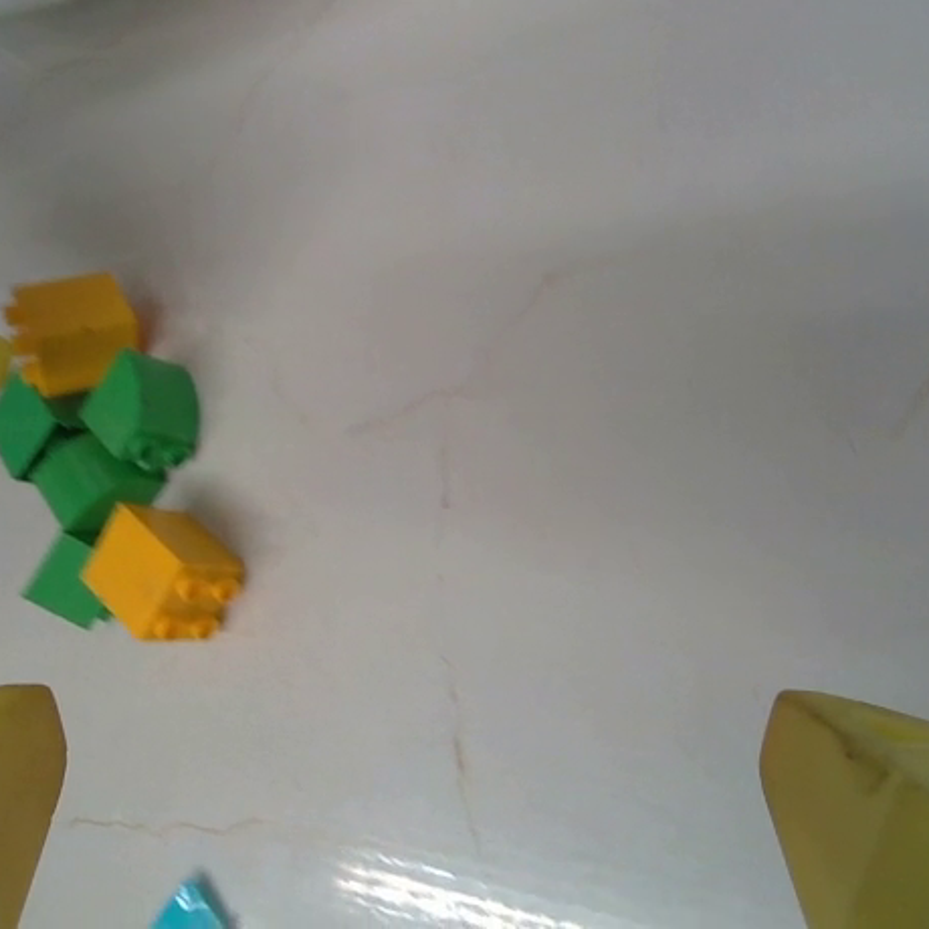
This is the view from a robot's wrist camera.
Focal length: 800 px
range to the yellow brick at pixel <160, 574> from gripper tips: 18.4 centimeters
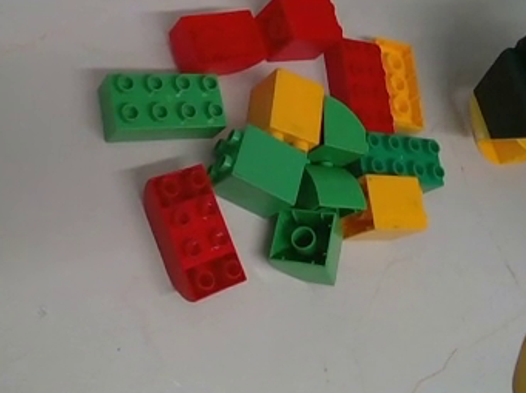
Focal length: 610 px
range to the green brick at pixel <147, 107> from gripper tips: 22.3 centimeters
